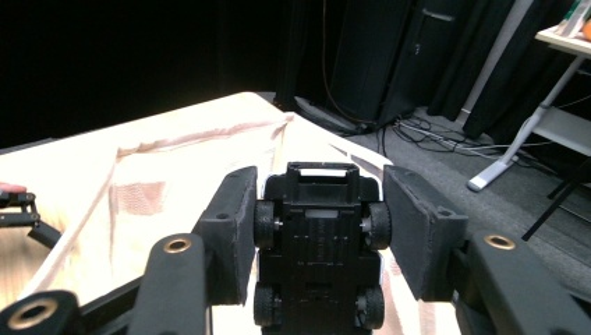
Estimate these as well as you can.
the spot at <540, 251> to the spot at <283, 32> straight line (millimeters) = 1404
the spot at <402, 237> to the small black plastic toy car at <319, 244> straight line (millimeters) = 24
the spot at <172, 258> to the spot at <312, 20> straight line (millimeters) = 1500
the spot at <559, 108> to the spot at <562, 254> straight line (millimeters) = 686
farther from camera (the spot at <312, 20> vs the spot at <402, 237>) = spot at <312, 20>
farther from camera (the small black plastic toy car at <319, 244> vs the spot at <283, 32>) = spot at <283, 32>
